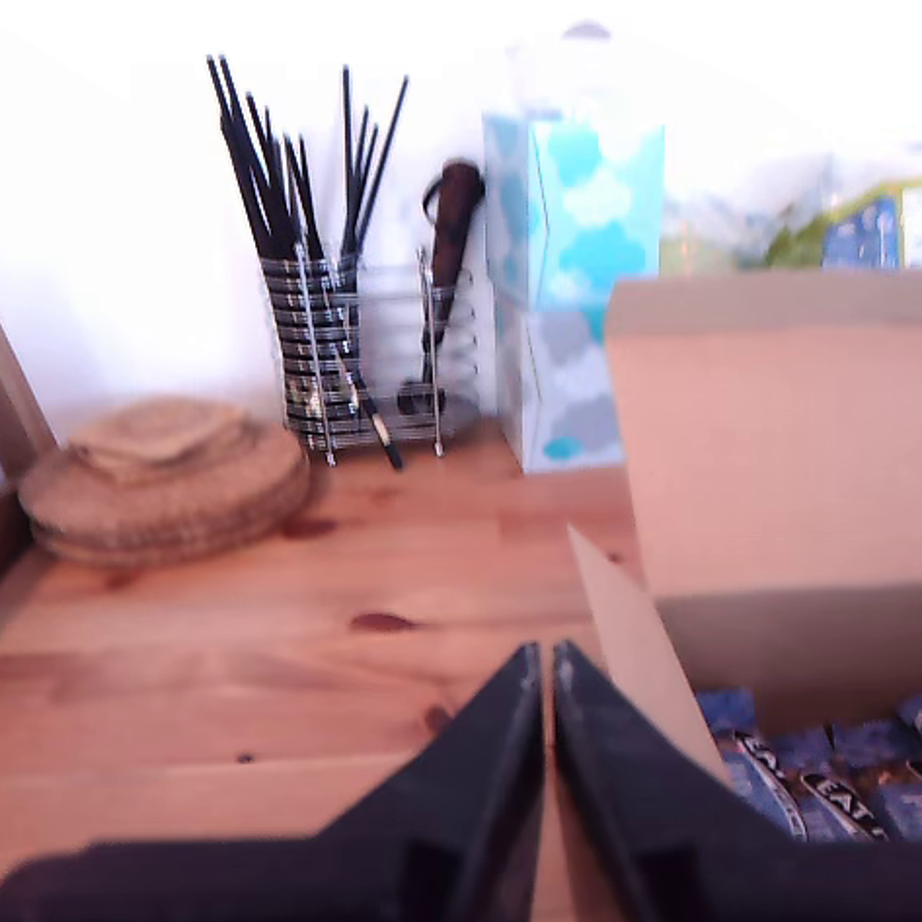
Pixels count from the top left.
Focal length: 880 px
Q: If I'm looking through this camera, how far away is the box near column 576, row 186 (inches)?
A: 22.4 in
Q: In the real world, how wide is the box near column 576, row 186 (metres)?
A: 0.125 m
